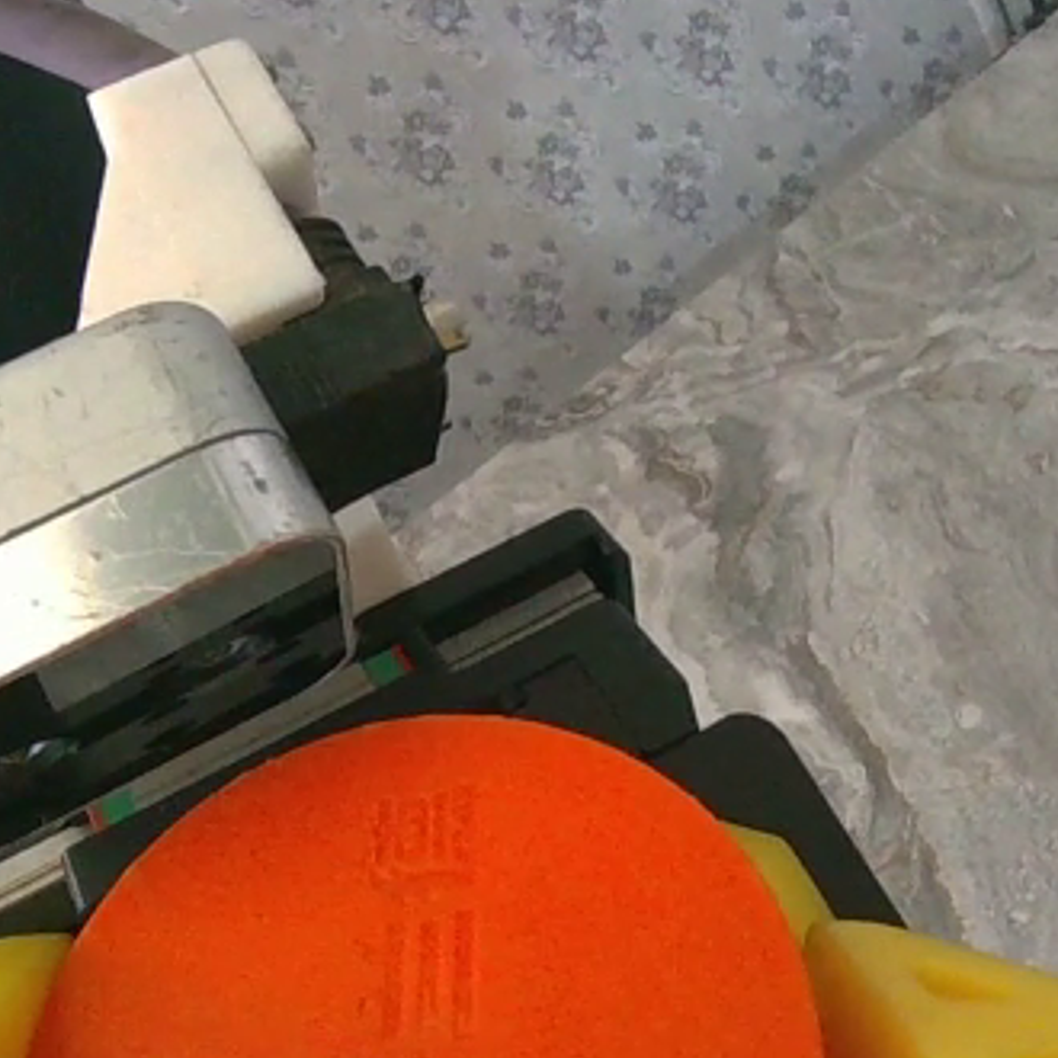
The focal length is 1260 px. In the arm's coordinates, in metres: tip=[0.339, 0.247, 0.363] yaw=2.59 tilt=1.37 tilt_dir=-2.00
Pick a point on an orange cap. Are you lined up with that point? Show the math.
Orange cap: at (447, 1011)
Spot straight below the gripper: (448, 991)
Gap right in the picture ~ 0.009 m
Gap up in the picture ~ -0.013 m
Picture right, in the arm's axes = (cos(yaw), sin(yaw)) = (cos(2.59), sin(2.59)) = (-0.852, 0.524)
Picture up, in the arm's axes = (-sin(yaw), cos(yaw)) = (-0.524, -0.852)
Move = gap right * picture right + gap up * picture up = 0.009 * (-0.852, 0.524) + (-0.013) * (-0.524, -0.852) = (-0.001, 0.016) m
Goal = tip + move = (0.339, 0.247) + (-0.001, 0.016) = (0.338, 0.263) m
Distance to move = sqrt((-0.001)**2 + 0.016**2) = 0.016 m
Lined up (within 0.02 m)? 0.016 < 0.02, so yes
